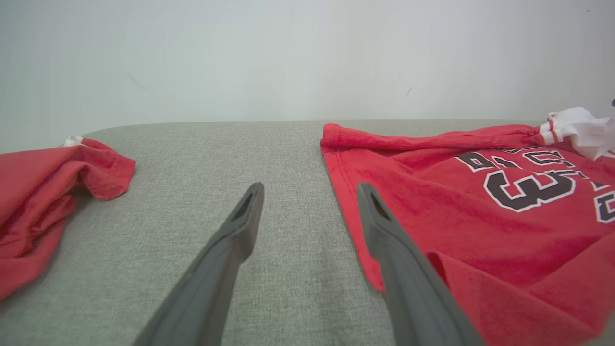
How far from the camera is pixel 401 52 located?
18.47 inches

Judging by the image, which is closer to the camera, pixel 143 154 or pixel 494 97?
pixel 143 154

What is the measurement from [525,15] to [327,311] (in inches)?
26.24

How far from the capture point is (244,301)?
133 millimetres

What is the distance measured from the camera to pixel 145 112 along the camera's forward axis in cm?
48.8

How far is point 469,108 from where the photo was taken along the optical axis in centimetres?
54.9

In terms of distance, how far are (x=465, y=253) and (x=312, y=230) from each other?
103 millimetres

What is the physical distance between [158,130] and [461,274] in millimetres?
369

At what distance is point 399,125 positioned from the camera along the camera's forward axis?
0.35 m

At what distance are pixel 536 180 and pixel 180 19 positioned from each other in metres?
0.55

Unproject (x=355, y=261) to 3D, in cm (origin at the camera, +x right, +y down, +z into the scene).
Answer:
(3.3, 6.2, 15.4)

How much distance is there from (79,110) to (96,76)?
0.09 meters

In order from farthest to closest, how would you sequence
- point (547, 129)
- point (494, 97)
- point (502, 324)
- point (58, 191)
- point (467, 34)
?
point (494, 97)
point (467, 34)
point (547, 129)
point (58, 191)
point (502, 324)

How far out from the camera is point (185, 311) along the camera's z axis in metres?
0.06

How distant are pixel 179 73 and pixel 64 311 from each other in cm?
44.0

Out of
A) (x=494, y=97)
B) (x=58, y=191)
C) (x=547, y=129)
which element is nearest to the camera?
(x=58, y=191)

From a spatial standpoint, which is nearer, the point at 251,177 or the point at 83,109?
the point at 251,177

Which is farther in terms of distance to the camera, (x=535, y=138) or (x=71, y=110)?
(x=71, y=110)

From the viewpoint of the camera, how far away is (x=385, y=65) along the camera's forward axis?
0.48 m

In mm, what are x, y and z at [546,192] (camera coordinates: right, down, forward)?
(214, 23, 197)

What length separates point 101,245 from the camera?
0.16 meters

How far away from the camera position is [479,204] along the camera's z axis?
0.18m

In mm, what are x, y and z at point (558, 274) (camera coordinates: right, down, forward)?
(147, 62, 126)
